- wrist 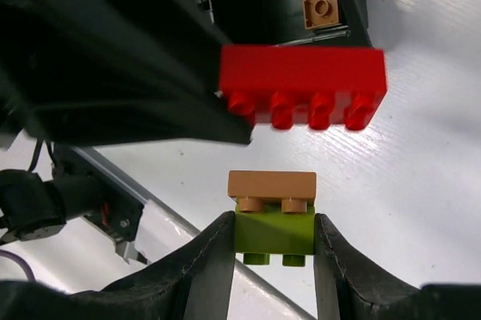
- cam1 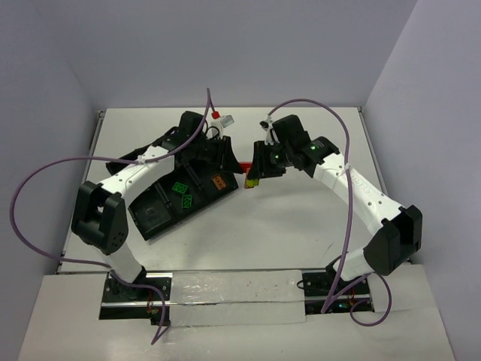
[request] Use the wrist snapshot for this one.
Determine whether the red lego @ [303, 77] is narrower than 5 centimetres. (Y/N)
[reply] Y
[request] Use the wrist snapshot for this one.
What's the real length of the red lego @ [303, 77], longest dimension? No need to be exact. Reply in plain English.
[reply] Tip to tip, the red lego @ [303, 77] measures about 6 centimetres.
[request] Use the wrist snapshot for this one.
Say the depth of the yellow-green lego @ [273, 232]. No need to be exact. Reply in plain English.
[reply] The scene depth at the yellow-green lego @ [273, 232] is 13 centimetres.
